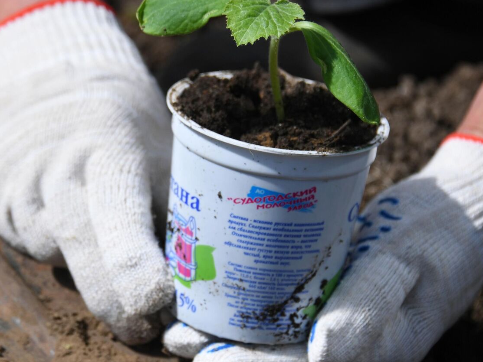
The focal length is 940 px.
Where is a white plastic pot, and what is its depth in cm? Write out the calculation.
Position in the image: (257, 229)
Opposite edges: (248, 341), (307, 82)
Apparent size = sqrt((307 - 248)^2 + (341 - 82)^2) = 266 px
Real size ≈ 10.9 cm
Distance from the camera = focal length * real size / apparent size = 940 * 10.9 / 266 = 38.5 cm
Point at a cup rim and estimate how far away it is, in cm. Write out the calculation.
Position in the image: (255, 146)
Opposite edges: (165, 103), (378, 145)
Apparent size = sqrt((378 - 165)^2 + (145 - 103)^2) = 217 px
Real size ≈ 8.8 cm
Distance from the camera = focal length * real size / apparent size = 940 * 8.8 / 217 = 38.1 cm
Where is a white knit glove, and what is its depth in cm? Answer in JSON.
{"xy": [393, 274], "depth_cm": 42.1}
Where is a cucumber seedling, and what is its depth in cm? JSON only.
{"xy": [257, 26], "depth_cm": 35.6}
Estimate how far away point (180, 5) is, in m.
0.376
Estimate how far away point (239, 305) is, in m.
0.401
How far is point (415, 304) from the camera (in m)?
0.436
